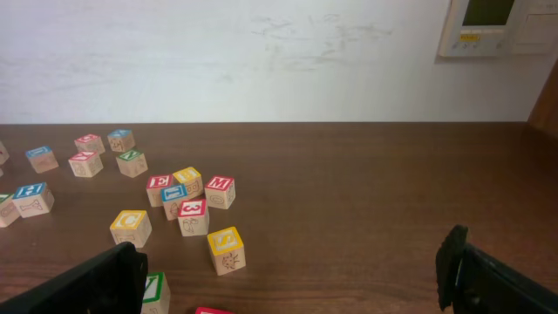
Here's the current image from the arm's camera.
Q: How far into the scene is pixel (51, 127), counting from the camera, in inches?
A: 24.1 in
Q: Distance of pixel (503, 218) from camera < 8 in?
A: no
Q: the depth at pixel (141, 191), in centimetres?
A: 41.2 cm
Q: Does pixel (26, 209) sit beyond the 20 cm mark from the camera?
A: yes
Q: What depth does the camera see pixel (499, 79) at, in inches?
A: 23.3 in
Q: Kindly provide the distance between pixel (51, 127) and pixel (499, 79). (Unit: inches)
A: 38.1 in
